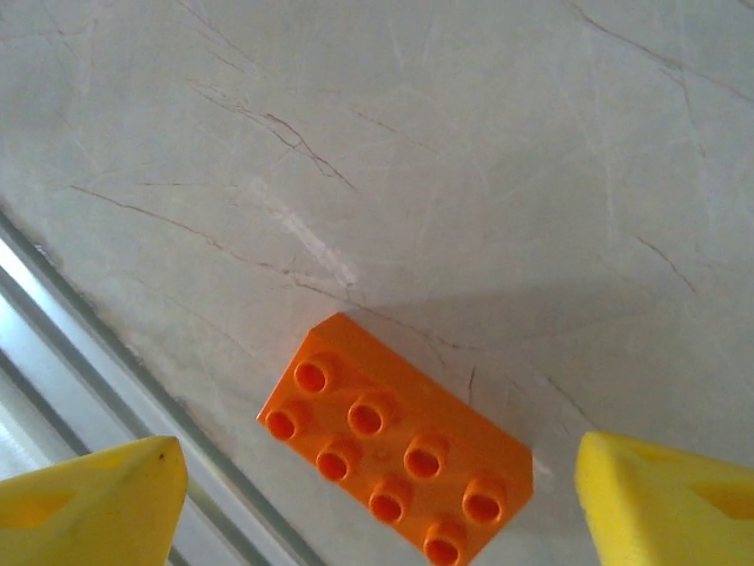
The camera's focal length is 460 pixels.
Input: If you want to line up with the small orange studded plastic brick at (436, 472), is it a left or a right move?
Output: right
